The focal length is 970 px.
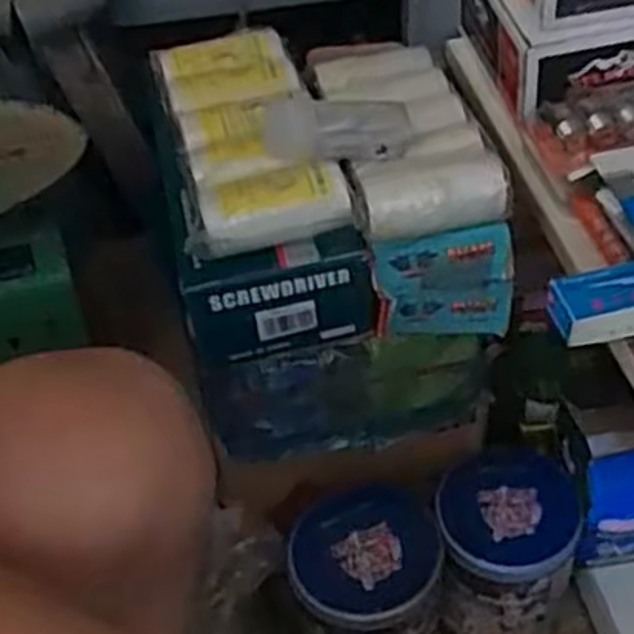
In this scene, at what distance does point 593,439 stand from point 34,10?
551mm

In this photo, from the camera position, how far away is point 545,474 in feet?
2.506

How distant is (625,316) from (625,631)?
399 millimetres

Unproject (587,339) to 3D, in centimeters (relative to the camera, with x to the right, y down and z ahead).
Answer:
(15.3, 1.3, 53.1)

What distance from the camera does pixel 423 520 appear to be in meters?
0.735

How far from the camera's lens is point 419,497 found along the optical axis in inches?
29.33

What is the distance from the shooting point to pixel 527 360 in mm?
945

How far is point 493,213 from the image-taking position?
1.979 ft

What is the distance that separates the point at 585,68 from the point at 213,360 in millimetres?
346

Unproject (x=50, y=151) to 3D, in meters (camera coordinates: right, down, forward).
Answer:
(-0.186, -0.117, 0.708)

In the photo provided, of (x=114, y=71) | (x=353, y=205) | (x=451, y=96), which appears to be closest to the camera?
(x=353, y=205)

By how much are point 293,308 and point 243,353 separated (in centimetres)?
4.9

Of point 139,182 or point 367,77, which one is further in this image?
point 139,182

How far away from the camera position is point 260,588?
75.5cm

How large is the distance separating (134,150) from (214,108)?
222 mm

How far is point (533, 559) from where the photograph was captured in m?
0.712

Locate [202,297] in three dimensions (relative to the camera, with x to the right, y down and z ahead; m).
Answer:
(-0.069, -0.012, 0.609)

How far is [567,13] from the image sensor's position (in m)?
0.667

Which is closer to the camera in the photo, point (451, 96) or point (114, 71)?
point (451, 96)

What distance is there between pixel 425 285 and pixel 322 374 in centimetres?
10.3

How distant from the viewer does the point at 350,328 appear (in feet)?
2.152

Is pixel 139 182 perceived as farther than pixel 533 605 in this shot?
Yes

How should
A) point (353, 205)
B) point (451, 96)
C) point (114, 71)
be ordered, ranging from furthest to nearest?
point (114, 71)
point (451, 96)
point (353, 205)
